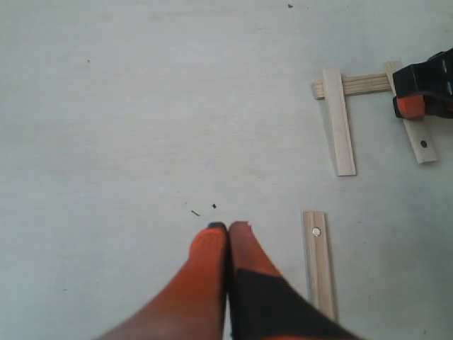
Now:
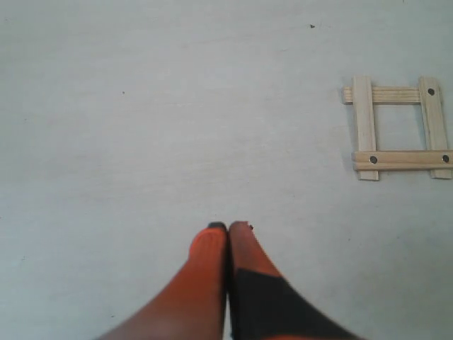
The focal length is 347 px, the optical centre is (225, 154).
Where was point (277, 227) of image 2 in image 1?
[241, 207]
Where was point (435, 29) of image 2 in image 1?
[412, 18]
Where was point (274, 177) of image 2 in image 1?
[241, 157]
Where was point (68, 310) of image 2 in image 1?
[19, 283]
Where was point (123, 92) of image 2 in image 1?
[88, 61]
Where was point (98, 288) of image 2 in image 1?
[52, 262]
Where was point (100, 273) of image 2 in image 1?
[55, 246]
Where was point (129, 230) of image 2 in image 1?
[88, 204]
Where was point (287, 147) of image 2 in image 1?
[257, 128]
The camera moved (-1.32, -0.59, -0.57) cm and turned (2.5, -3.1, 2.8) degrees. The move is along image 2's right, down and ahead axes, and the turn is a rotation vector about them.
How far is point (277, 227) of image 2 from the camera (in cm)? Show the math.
Same point in image 1: (241, 207)
Lens distortion: small
Corrected for the turn = (241, 207) rotated by (-2.5, 3.1, -2.8) degrees = (263, 222)
Shift in x = 263 - 277 = -14 px
Pixels from centre = 263 - 225 = 38 px
Depth = (focal length * move right - pixels from centre * move ahead) / shift = (347 * (-1.32) - 38 * (-0.57)) / (-14) = (-458.04 - (-21.66)) / (-14) = -436.38 / (-14) = 31.2 cm
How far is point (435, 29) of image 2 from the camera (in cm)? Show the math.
Same point in image 1: (412, 18)
Lens distortion: small
Corrected for the turn = (412, 18) rotated by (-2.5, 3.1, -2.8) degrees = (427, 22)
Shift in x = 427 - 435 = -8 px, too small to triangulate
Depth ≈ 42.1 cm
